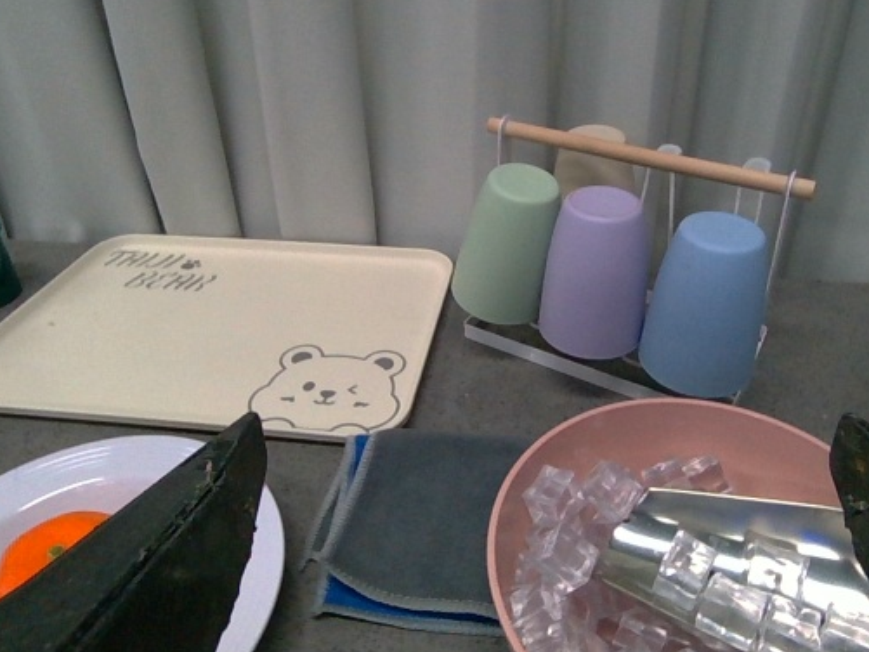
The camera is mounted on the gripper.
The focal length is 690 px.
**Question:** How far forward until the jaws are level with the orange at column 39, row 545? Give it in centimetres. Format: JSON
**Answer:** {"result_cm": 16.2}

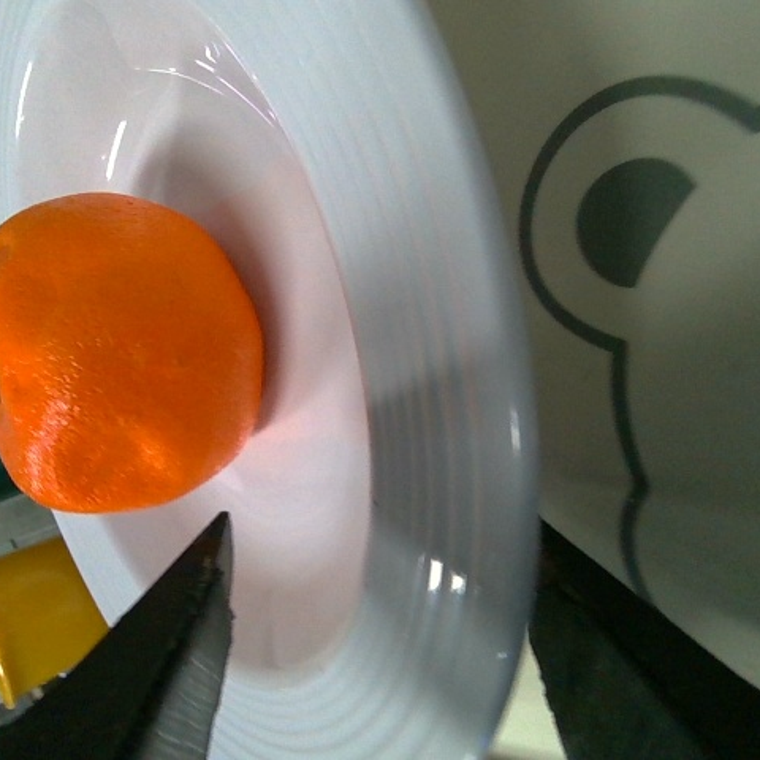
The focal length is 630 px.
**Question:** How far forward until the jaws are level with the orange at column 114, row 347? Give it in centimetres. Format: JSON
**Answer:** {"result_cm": 3.2}

